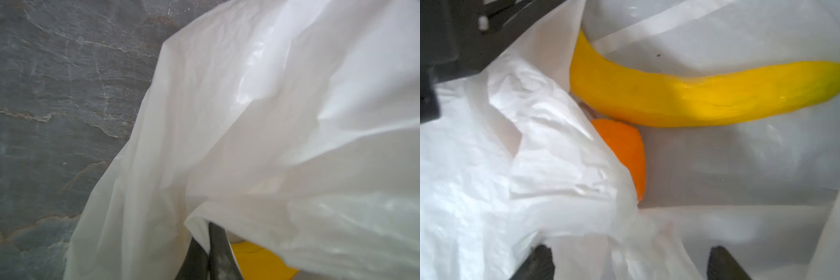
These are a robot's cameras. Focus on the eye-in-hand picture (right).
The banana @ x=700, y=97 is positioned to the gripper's right.
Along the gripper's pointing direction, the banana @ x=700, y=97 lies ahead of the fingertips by 7.8 centimetres.
